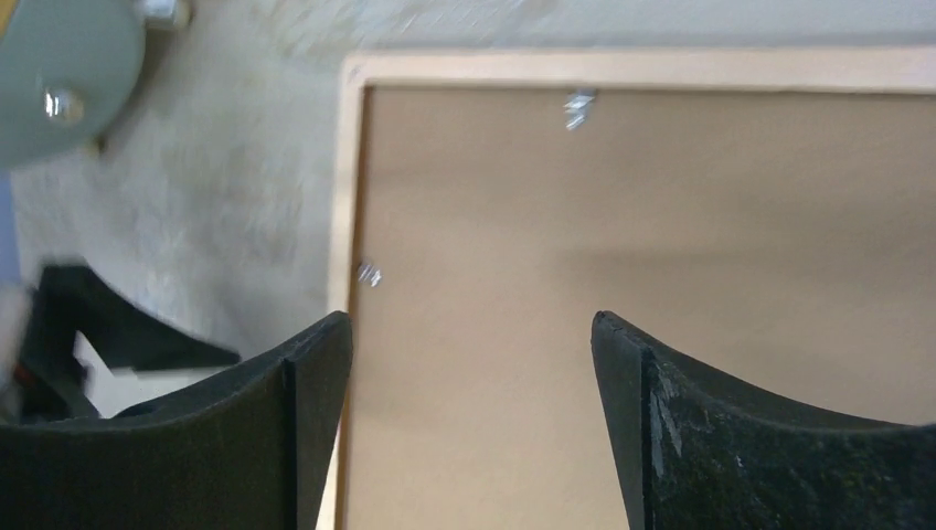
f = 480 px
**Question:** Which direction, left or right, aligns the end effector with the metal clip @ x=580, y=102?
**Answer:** Right

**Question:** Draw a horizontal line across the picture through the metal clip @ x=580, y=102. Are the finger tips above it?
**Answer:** No

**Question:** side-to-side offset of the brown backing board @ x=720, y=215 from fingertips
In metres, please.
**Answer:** 0.107 metres right

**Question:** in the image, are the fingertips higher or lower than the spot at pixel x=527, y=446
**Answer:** Higher

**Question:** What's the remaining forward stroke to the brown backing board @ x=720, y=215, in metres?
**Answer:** Approx. 0.066 metres

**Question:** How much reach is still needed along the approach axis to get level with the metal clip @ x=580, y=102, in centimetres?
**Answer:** Approx. 11.6 centimetres

